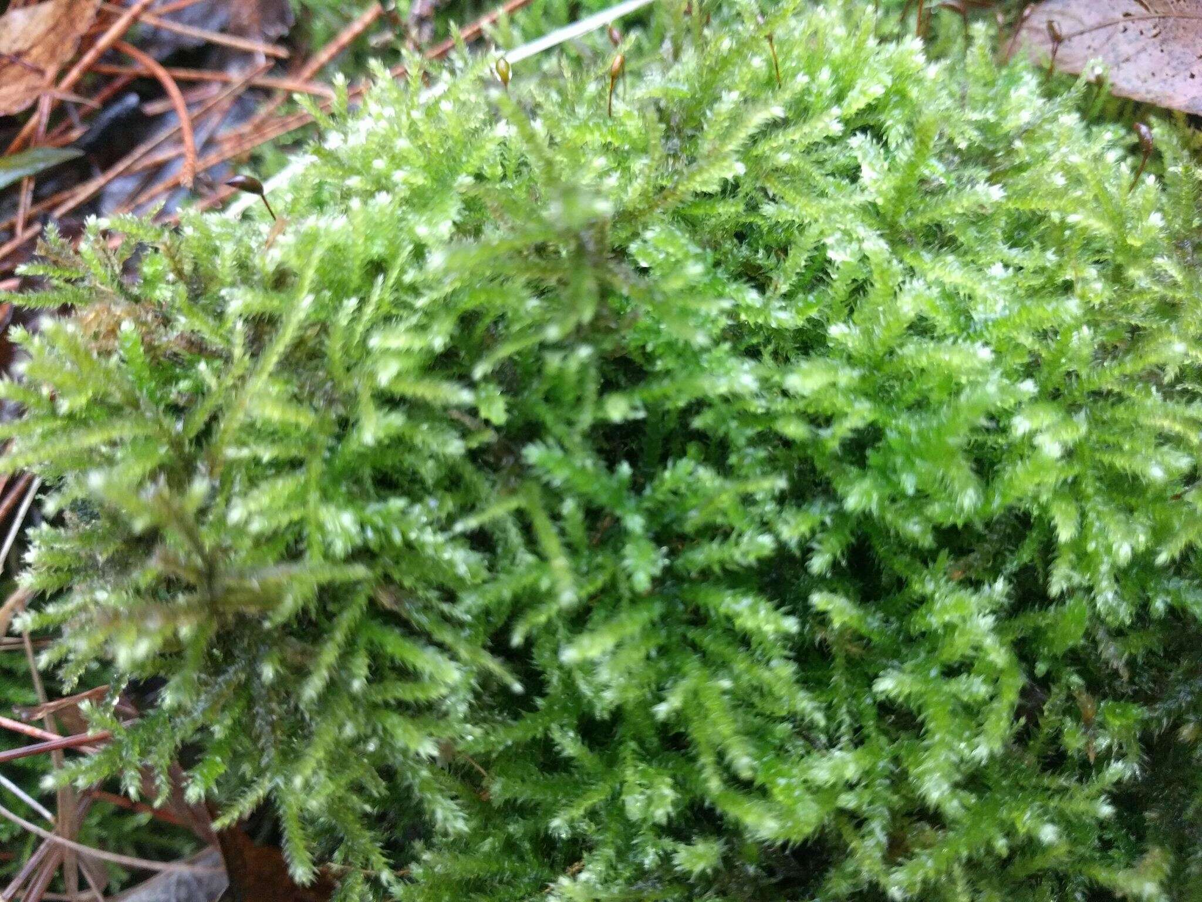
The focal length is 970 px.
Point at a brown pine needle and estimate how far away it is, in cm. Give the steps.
Position in the image: (174, 101)
Edges: (124, 41), (195, 177)
Size in the image = sqrt((195 - 124)^2 + (177 - 41)^2) = 153 px
Real size ≈ 1.7 cm
Depth = focal length * real size / size in the image = 970 * 1.7 / 153 = 10.8 cm
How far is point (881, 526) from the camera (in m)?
0.072
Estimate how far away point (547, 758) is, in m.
0.075
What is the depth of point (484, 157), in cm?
7.7
